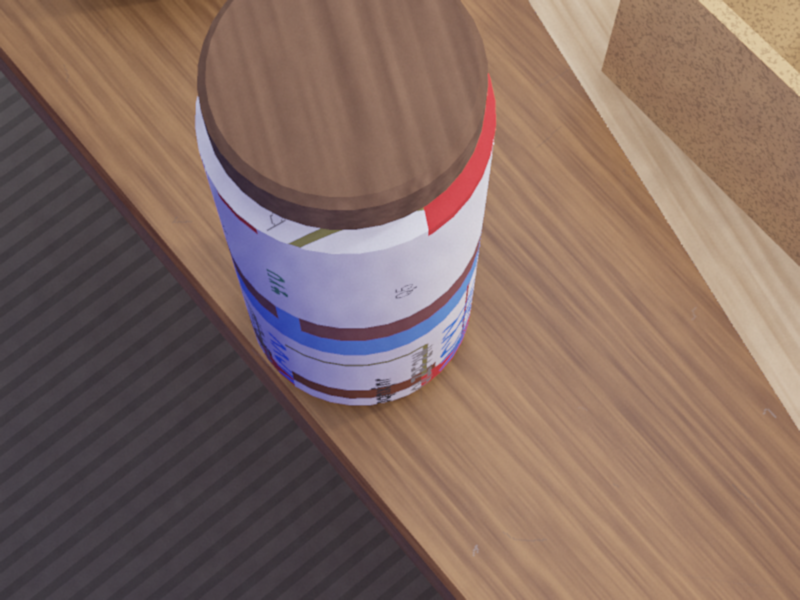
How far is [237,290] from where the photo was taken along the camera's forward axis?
45.5 cm

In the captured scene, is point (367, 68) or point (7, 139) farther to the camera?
point (7, 139)

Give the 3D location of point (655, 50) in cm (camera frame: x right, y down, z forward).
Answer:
(7.4, -7.3, 43.9)

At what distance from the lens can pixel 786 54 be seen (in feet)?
1.563

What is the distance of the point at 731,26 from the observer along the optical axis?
39.9 centimetres

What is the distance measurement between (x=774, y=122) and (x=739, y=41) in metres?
0.027

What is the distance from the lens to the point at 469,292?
1.333 ft

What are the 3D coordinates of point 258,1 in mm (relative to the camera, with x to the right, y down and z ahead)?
(-30, -63, 317)

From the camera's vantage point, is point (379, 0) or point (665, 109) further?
point (665, 109)

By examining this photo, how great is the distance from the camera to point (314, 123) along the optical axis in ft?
1.009

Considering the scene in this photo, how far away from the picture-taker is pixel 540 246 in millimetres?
459

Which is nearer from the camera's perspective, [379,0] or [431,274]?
[379,0]

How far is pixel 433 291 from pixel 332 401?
0.085 metres

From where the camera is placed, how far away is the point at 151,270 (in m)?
1.158

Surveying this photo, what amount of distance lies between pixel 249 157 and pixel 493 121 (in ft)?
0.187

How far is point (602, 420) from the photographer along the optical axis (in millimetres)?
442

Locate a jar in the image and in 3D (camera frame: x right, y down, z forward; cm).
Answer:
[350, 182], at (-1.0, -2.4, 30.3)

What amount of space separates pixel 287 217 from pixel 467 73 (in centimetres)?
4.8
